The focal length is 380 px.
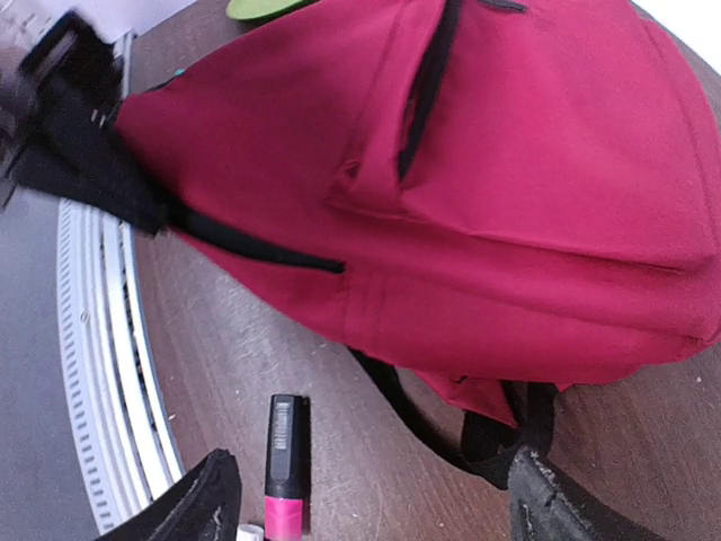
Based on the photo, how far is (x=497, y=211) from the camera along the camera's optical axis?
154mm

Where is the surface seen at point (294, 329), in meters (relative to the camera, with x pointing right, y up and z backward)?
(-0.053, -0.046, -0.279)

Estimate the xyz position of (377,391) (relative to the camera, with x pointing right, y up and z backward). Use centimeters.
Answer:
(0.8, -8.4, -25.1)

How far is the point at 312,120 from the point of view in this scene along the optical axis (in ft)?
0.690

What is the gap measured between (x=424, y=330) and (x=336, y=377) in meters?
0.117

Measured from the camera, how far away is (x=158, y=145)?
181 mm

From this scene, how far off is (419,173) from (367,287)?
0.057 metres

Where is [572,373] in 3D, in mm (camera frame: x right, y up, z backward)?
(99, -50, -159)

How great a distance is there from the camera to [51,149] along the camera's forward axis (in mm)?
117

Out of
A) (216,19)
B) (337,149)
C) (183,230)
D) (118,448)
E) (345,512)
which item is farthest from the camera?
(216,19)

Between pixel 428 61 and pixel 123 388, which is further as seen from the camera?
pixel 123 388

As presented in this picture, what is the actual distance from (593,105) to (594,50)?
56mm

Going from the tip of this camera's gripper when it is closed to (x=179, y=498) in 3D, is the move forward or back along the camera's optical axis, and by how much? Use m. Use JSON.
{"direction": "back", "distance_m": 0.027}

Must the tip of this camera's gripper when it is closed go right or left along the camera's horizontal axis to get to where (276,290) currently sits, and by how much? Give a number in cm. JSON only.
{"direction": "left", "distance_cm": 4.4}

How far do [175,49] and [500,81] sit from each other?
21.06 inches

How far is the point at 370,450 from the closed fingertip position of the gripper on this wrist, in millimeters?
160

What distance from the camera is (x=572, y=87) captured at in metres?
0.171

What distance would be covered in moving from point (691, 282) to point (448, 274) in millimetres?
109

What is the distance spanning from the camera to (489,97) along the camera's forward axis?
0.600 ft

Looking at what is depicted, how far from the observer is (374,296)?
17.0cm

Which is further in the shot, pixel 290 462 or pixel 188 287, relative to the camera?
pixel 188 287

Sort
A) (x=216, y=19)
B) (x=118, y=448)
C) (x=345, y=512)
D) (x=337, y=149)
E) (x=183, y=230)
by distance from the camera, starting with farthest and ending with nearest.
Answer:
(x=216, y=19), (x=118, y=448), (x=345, y=512), (x=337, y=149), (x=183, y=230)

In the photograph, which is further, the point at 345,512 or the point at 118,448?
the point at 118,448

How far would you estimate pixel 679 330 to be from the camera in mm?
121

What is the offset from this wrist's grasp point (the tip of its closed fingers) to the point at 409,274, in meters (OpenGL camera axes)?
(0.017, 0.052, -0.074)

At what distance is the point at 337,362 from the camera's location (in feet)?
0.867

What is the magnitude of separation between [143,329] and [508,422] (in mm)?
307
